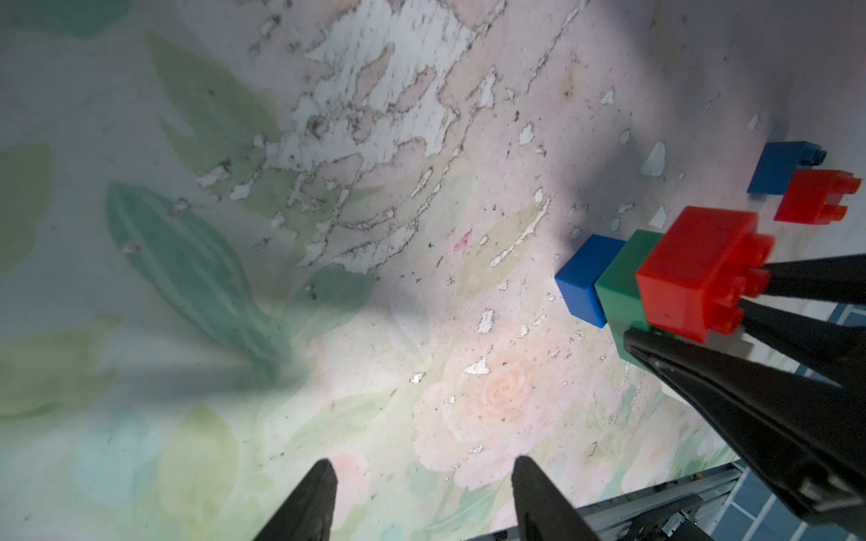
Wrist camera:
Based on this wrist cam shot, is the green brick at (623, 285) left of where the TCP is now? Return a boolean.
false

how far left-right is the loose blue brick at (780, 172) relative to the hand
Best guess: 24.2 cm right.

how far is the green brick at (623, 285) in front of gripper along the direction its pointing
The green brick at (623, 285) is 4.9 cm ahead.

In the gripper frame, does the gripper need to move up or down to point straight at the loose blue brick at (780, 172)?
It's up.

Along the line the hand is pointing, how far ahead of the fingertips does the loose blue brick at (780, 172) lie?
Looks like 15.4 cm.

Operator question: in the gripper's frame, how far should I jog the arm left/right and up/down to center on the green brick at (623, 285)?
It's 8.2 cm right and 3.3 cm up in the gripper's frame.

